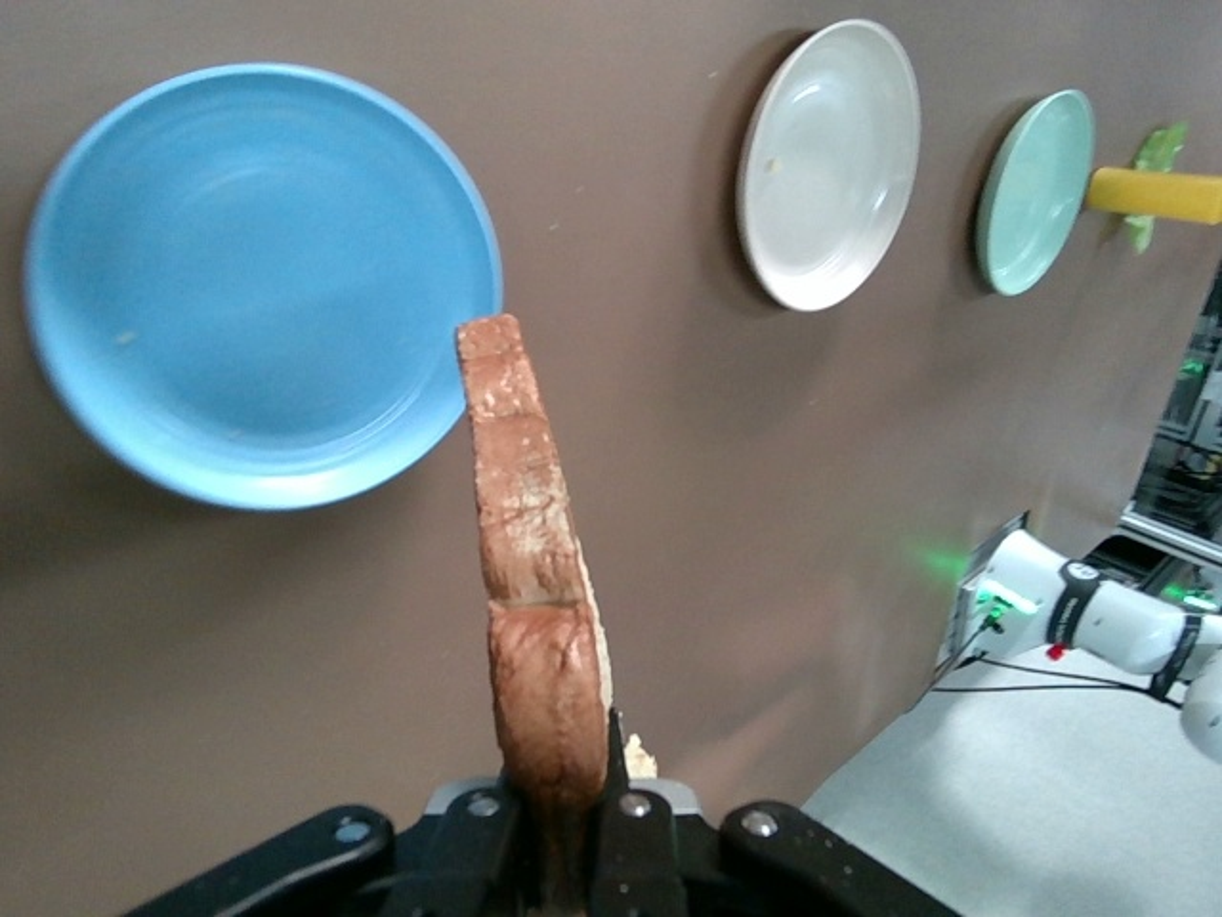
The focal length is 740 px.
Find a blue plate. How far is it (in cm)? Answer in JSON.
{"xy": [260, 256], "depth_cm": 33.4}
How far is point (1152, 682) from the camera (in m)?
0.997
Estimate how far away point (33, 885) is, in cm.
38.0
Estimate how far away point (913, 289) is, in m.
0.709
